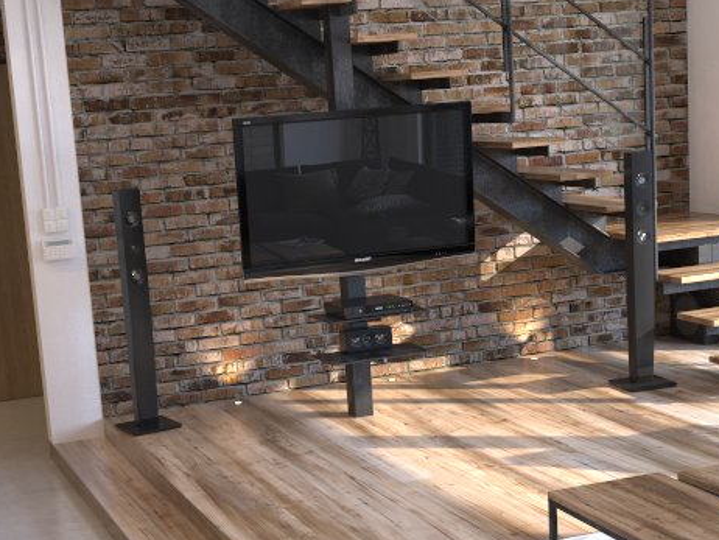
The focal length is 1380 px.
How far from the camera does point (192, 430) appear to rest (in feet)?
22.3

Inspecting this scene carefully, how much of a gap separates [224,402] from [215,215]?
100 centimetres

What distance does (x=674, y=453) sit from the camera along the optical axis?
5.88 meters

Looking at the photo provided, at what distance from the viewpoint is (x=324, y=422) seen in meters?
6.80

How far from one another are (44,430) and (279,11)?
2.81 m

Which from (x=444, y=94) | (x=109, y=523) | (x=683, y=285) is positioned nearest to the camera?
(x=109, y=523)

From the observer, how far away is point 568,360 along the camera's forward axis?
7.92m

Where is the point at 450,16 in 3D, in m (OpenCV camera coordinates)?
(0.43, -1.20, 6.66)

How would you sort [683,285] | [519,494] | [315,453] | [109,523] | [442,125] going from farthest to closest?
[683,285]
[442,125]
[315,453]
[109,523]
[519,494]

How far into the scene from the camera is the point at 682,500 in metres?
4.11

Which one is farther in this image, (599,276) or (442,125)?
(599,276)

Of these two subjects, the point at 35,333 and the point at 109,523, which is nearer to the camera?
the point at 109,523

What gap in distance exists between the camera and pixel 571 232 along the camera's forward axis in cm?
761

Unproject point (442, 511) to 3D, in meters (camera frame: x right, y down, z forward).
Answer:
(0.32, 0.93, 5.28)

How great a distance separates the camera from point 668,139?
27.3 feet

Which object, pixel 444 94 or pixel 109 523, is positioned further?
pixel 444 94

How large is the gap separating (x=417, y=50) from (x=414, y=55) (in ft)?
0.10

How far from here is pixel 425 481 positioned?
569 centimetres

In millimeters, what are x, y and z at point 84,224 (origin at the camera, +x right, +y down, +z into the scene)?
(-1407, -230, 7057)

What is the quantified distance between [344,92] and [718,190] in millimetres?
2662

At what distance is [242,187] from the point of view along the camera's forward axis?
6361 mm

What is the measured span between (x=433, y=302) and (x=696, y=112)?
1970 mm

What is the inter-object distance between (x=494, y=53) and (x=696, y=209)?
222cm
